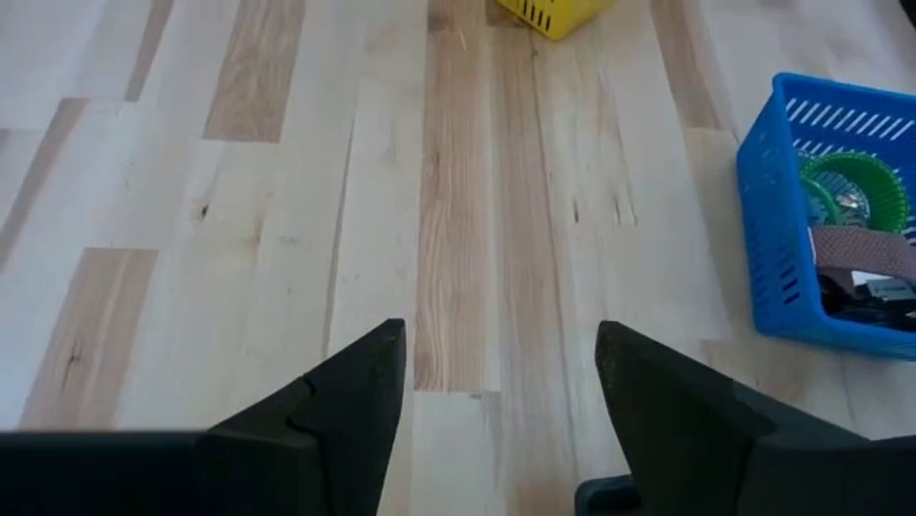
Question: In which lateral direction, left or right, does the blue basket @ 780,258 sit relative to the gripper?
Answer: right

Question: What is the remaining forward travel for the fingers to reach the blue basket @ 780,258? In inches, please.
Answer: 4.8in

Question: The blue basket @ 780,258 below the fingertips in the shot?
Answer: no

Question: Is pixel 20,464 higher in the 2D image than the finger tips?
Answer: no

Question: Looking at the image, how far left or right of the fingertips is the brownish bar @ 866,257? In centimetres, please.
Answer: 18.2cm to the right

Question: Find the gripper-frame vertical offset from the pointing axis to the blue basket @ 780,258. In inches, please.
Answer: 1.0in down

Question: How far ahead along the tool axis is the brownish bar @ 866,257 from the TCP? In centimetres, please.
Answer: 10.9cm

